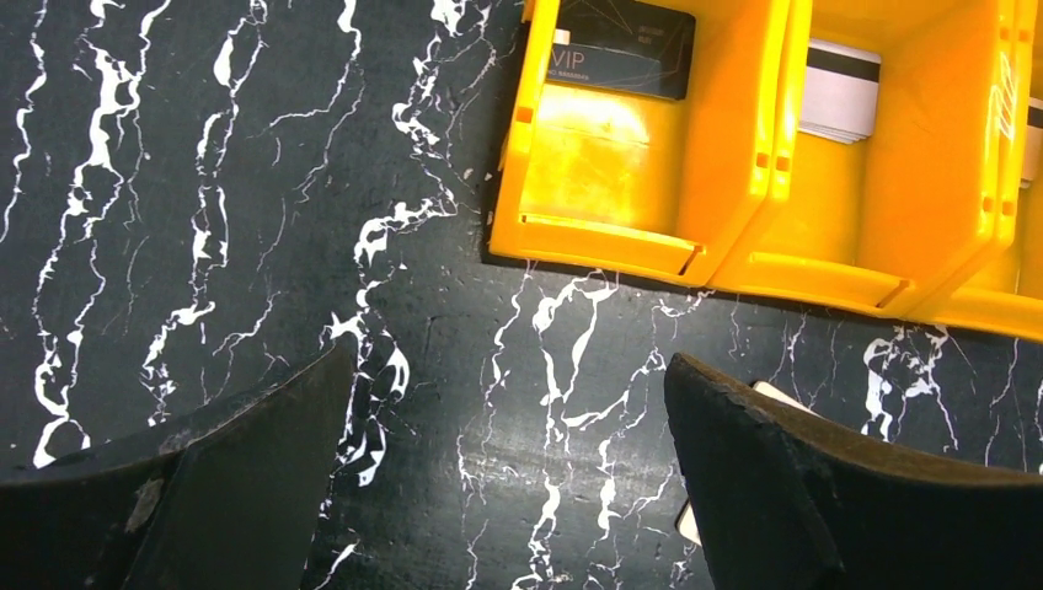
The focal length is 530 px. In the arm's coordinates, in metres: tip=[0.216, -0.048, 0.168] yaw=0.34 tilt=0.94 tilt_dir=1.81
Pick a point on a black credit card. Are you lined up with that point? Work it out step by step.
Black credit card: at (624, 39)
Where the gripper would land if it went straight down: (469, 345)
Error right in the picture ~ 0.089 m
Error up in the picture ~ 0.180 m
Picture right, in the arm's axes = (cos(yaw), sin(yaw)) = (cos(0.34), sin(0.34)) = (0.943, 0.333)
Picture up, in the arm's axes = (-sin(yaw), cos(yaw)) = (-0.333, 0.943)
Move = error right * picture right + error up * picture up = 0.089 * (0.943, 0.333) + 0.180 * (-0.333, 0.943) = (0.024, 0.199) m
Goal = tip + move = (0.216, -0.048) + (0.024, 0.199) = (0.240, 0.151) m
Distance to move = sqrt(0.024**2 + 0.199**2) = 0.200 m
Lined up (within 0.02 m)? 0.200 >= 0.02, so no
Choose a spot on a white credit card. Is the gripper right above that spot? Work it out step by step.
White credit card: at (841, 74)
Where the gripper would land if it went straight down: (469, 345)
Error right in the picture ~ 0.231 m
Error up in the picture ~ 0.170 m
Picture right, in the arm's axes = (cos(yaw), sin(yaw)) = (cos(0.34), sin(0.34)) = (0.943, 0.333)
Picture up, in the arm's axes = (-sin(yaw), cos(yaw)) = (-0.333, 0.943)
Move = error right * picture right + error up * picture up = 0.231 * (0.943, 0.333) + 0.170 * (-0.333, 0.943) = (0.161, 0.237) m
Goal = tip + move = (0.216, -0.048) + (0.161, 0.237) = (0.377, 0.189) m
Distance to move = sqrt(0.161**2 + 0.237**2) = 0.287 m
Lined up (within 0.02 m)? 0.287 >= 0.02, so no
